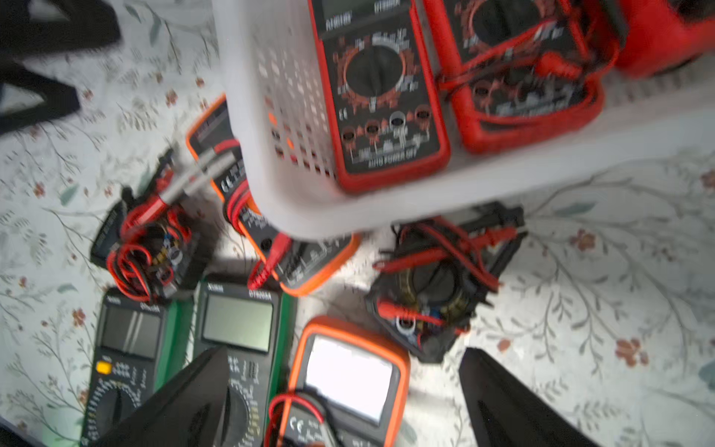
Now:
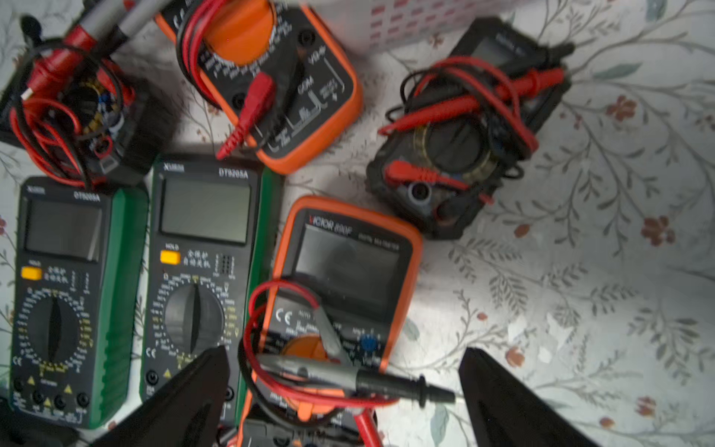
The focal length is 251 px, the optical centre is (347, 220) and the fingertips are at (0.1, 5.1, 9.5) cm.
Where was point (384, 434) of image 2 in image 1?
out of view
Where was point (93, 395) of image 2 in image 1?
out of view
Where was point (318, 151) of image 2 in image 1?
[326, 279]
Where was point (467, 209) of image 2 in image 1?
[444, 340]
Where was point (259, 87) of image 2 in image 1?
[281, 243]
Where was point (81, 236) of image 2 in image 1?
[143, 338]
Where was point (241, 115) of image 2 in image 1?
[267, 261]
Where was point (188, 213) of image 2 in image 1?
[224, 324]
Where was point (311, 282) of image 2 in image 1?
[319, 396]
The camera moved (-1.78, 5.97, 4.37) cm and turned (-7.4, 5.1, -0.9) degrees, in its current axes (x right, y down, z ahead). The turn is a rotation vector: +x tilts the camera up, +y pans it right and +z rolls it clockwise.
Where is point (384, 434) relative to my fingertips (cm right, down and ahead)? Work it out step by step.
Same point in image 1: out of view, so can't triangulate
Depth ≈ 18.3 cm
Right of the camera ≈ 2.8 cm
Down from the camera ≈ 14.6 cm
Offset = (right, down, depth) - fingertips = (2.8, 14.6, 18.3) - (0.1, 5.1, 9.5) = (2.7, 9.5, 8.8) cm
Between the fingers? no
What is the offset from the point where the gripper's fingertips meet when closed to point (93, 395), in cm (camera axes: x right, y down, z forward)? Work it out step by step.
Same point in image 1: out of view, so can't triangulate
Depth ≈ 18.2 cm
Right of the camera ≈ -18.4 cm
Down from the camera ≈ 11.9 cm
Offset = (right, down, depth) - fingertips = (-18.4, 11.9, 18.2) - (0.1, 5.1, 9.5) = (-18.5, 6.8, 8.7) cm
Between the fingers? no
